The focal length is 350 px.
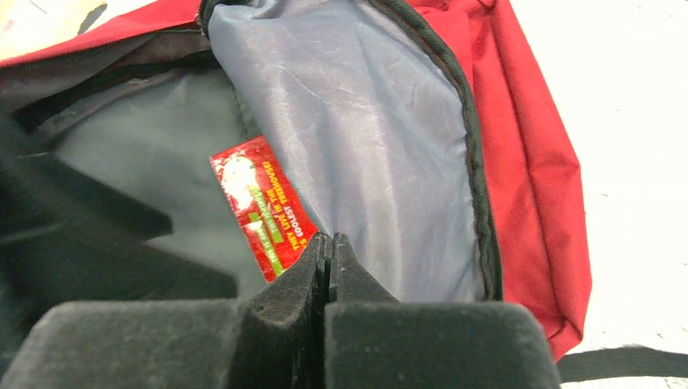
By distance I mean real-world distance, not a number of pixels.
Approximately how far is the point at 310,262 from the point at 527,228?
10.04 inches

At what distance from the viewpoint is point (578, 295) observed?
10.87 inches

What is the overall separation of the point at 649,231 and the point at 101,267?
42.5 centimetres

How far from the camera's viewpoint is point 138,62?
261 mm

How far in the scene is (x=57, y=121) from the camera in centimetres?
25.3

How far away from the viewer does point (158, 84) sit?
0.275 meters

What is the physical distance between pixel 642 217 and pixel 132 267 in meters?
0.410

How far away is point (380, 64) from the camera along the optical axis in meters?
0.258

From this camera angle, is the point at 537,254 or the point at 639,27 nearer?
the point at 537,254

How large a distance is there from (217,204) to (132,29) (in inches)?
5.25

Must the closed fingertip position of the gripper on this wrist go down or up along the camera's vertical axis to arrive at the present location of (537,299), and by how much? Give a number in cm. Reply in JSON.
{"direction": "down", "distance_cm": 6.7}

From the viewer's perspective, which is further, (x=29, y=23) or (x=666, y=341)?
(x=666, y=341)

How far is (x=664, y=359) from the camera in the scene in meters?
0.321

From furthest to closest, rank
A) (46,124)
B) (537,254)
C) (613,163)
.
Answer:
1. (613,163)
2. (537,254)
3. (46,124)

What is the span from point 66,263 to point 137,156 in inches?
6.62

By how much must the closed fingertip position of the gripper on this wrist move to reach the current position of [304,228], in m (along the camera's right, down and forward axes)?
(-0.026, 0.005, 0.117)

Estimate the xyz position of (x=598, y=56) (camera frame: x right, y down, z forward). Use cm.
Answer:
(24.2, -13.5, 33.4)

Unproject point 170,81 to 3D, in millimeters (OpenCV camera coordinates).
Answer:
(-139, -91, 277)

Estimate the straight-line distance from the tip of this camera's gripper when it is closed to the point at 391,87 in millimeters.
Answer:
151

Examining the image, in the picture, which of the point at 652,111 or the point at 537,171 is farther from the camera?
the point at 652,111

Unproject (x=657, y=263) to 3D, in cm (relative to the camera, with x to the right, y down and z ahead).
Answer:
(29.2, 6.3, 32.6)

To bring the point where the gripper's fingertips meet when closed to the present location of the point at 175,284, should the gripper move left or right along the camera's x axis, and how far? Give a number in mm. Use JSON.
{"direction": "left", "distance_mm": 66}

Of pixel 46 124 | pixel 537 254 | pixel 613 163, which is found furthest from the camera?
pixel 613 163

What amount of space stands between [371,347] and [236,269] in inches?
10.33

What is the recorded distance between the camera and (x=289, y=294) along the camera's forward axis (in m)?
0.082

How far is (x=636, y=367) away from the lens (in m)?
0.318

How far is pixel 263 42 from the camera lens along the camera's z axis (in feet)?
0.745
